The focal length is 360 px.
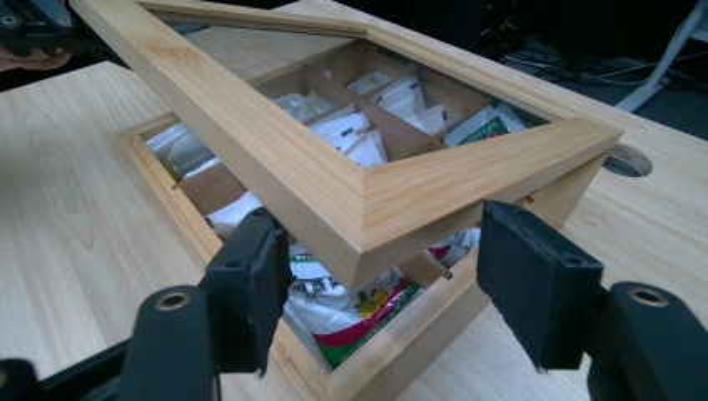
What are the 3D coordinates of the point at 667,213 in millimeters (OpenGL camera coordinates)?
(248, -10, -284)

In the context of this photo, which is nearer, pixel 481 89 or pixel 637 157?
pixel 481 89

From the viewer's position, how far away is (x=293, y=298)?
0.562ft

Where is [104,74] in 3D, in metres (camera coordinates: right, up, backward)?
(-0.314, 0.159, -0.455)

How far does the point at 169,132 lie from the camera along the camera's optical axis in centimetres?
24.5

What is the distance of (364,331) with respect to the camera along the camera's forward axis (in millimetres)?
171

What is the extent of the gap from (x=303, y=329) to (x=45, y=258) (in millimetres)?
224

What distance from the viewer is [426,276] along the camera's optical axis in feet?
0.58

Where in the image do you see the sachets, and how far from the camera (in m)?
(351, 311), 0.172 m

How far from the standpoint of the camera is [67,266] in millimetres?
259

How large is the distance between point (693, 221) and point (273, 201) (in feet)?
1.11

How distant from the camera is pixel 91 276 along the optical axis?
252 millimetres

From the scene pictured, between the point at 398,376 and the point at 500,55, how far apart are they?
1.93 meters

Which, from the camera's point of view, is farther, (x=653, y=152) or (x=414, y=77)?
(x=653, y=152)

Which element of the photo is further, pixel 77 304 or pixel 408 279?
pixel 77 304

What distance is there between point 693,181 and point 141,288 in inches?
17.61

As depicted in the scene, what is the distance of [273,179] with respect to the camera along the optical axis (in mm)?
92

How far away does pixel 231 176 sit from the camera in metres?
0.23
